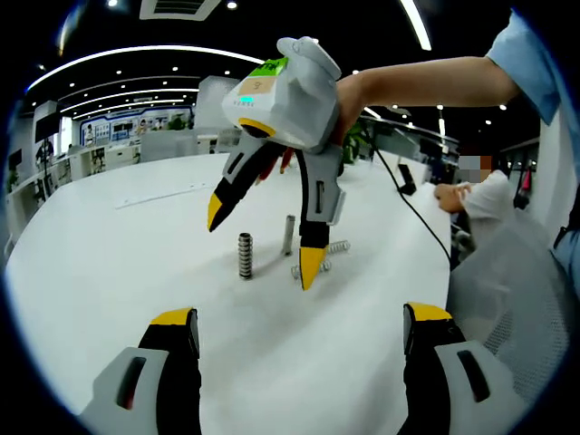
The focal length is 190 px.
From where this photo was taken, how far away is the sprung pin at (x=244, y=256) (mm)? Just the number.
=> 206
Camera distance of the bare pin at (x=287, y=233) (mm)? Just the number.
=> 261
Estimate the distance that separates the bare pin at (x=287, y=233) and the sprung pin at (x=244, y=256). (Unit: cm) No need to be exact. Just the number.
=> 8
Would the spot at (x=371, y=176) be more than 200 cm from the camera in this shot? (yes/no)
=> No.
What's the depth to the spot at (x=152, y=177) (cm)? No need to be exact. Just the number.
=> 53
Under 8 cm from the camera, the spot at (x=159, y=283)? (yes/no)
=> No.
